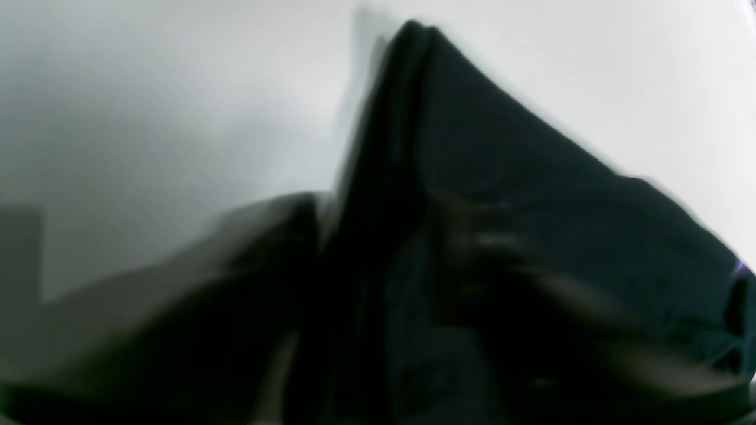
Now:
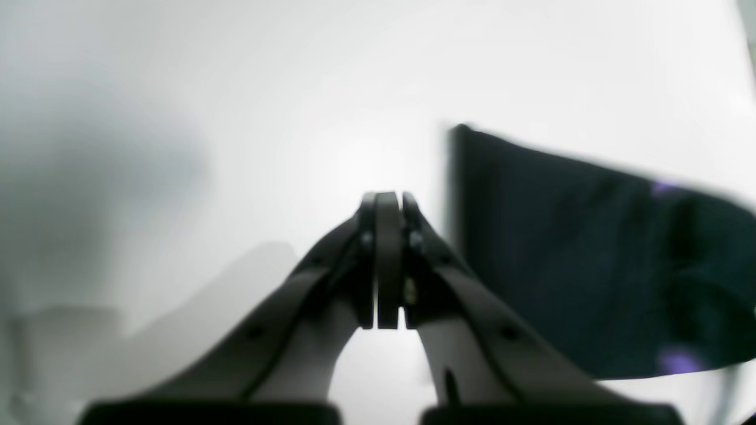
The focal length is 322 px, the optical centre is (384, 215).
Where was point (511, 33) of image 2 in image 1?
[670, 62]
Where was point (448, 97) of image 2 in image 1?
[606, 124]
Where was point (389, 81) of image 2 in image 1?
[559, 88]
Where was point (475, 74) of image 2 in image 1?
[633, 101]
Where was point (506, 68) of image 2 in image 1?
[658, 102]
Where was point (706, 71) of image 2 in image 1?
out of view
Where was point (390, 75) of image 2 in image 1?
[561, 81]
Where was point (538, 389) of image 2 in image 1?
on the gripper
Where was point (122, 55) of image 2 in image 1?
out of view
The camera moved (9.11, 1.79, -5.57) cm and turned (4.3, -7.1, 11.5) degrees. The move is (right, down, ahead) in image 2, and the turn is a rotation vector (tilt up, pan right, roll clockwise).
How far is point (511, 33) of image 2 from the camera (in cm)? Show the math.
Match in image 1: (670, 62)
Lens distortion: small
Without the rotation = (670, 62) rotated by (-4.3, 7.1, -11.5) degrees = (697, 13)
Parallax in x = 697 - 511 = 186 px
Pixels from centre = 697 - 384 = 313 px
Depth = (focal length * move right - pixels from centre * move ahead) / parallax = (322 * 9.11 - 313 * (-5.57)) / 186 = (2933.42 - (-1743.41)) / 186 = 4676.83 / 186 = 25.1 cm
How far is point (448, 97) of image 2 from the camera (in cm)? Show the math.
Match in image 1: (606, 124)
Lens distortion: small
Without the rotation = (606, 124) rotated by (-4.3, 7.1, -11.5) degrees = (641, 93)
Parallax in x = 641 - 448 = 193 px
Pixels from centre = 641 - 384 = 257 px
Depth = (focal length * move right - pixels from centre * move ahead) / parallax = (322 * 9.11 - 257 * (-5.57)) / 193 = (2933.42 - (-1431.49)) / 193 = 4364.91 / 193 = 22.6 cm
